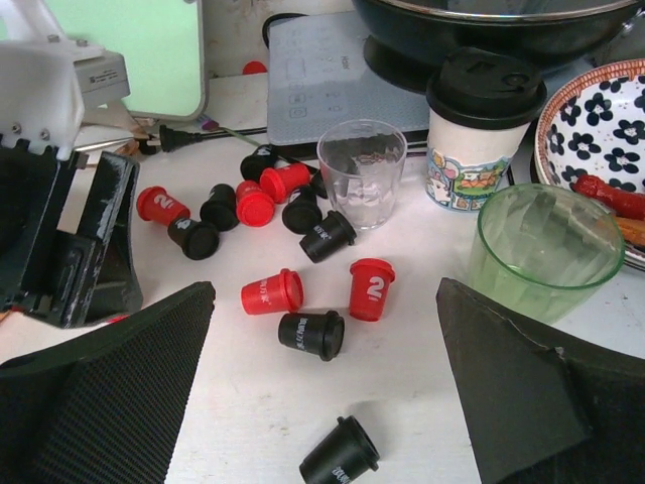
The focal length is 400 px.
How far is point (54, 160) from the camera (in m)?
0.196
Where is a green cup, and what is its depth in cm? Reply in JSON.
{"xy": [544, 242], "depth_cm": 28.9}
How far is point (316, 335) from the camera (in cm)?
27.7
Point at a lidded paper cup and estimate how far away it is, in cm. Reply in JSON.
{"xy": [484, 112], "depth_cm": 28.4}
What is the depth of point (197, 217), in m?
0.396
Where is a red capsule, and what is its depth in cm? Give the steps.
Position in the image: (271, 292)
Opposite edges: (270, 277), (274, 312)
Apparent span = √((274 − 270)² + (312 − 277)²) = 35 px
Physical span ≈ 2.7 cm
Depth = focal length × physical span / apparent span = 400 × 2.7 / 35 = 30.9 cm
